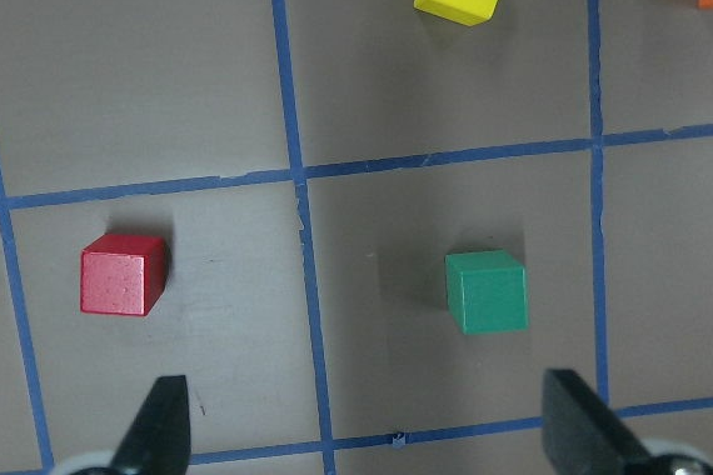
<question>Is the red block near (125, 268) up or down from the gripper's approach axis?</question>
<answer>down</answer>
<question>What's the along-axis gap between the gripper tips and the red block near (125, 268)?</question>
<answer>~25.6 cm</answer>
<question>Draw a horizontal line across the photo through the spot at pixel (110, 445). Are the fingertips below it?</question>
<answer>no</answer>
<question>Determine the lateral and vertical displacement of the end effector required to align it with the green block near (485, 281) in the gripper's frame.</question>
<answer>11.1 cm right, 5.0 cm down</answer>
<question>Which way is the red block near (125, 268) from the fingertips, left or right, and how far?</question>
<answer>15.2 cm left</answer>
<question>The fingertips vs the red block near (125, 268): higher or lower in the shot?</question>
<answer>lower</answer>
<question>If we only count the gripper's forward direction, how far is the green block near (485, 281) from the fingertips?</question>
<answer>~26.6 cm</answer>
